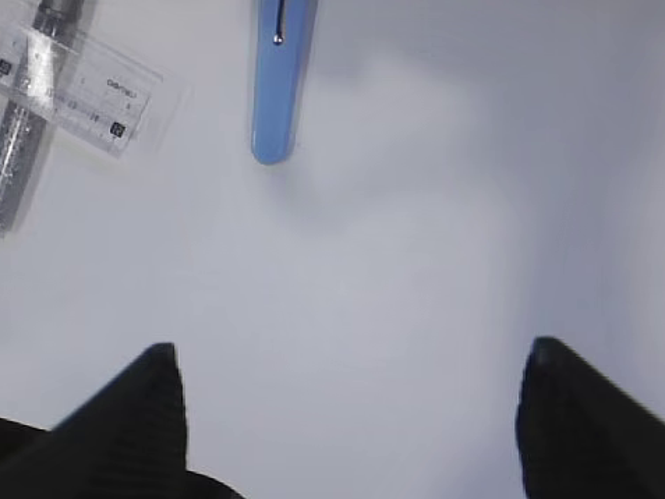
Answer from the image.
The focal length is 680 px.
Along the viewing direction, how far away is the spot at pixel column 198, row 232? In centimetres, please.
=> 30.1 centimetres.
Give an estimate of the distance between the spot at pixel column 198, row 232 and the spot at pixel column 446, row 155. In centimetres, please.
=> 11.2 centimetres.
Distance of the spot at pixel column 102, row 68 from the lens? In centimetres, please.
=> 28.5 centimetres.
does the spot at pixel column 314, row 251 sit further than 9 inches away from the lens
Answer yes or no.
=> Yes.
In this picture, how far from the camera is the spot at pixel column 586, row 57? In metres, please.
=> 0.263 metres.
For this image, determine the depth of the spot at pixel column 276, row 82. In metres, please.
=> 0.275 metres.
